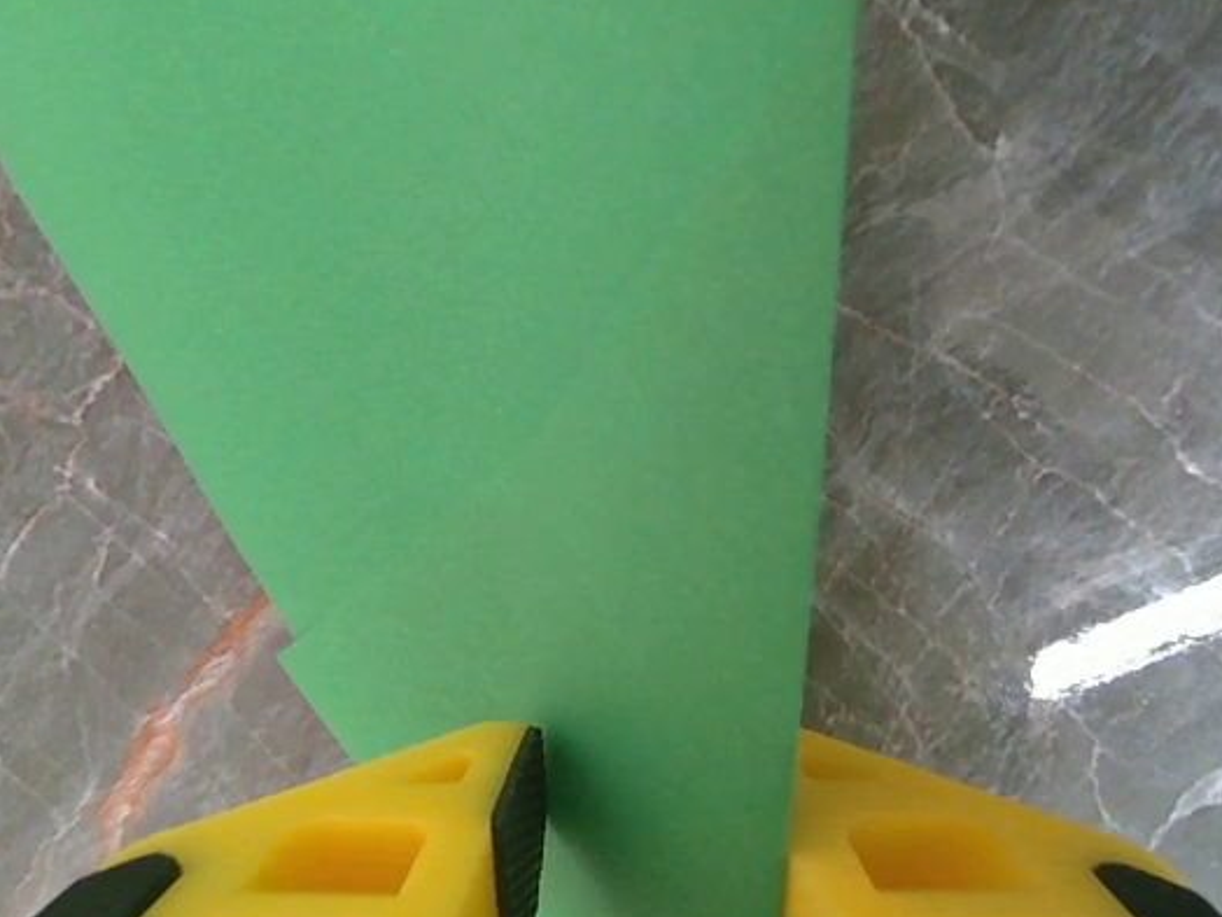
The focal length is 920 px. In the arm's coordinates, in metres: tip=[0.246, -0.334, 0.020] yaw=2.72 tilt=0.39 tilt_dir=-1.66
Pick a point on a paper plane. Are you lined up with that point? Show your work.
Paper plane: pixel (493, 283)
Where the gripper would land: (632, 764)
Gap right in the image ≈ -0.017 m
Gap up in the image ≈ 0.049 m
Image right, in the arm's axes = (cos(yaw), sin(yaw)) = (cos(2.72), sin(2.72)) = (-0.912, 0.409)
Image up, in the arm's axes = (-sin(yaw), cos(yaw)) = (-0.409, -0.912)
Move = gap right · image right + gap up · image up = -0.017 · (-0.912, 0.409) + 0.049 · (-0.409, -0.912) = (-0.005, -0.052) m
New position = tip + move = (0.246, -0.334) + (-0.005, -0.052) = (0.241, -0.386) m
Distance to move = √((-0.005)² + (-0.052)²) = 0.052 m
Lined up (within 0.02 m)? 0.052 ≥ 0.02, so no
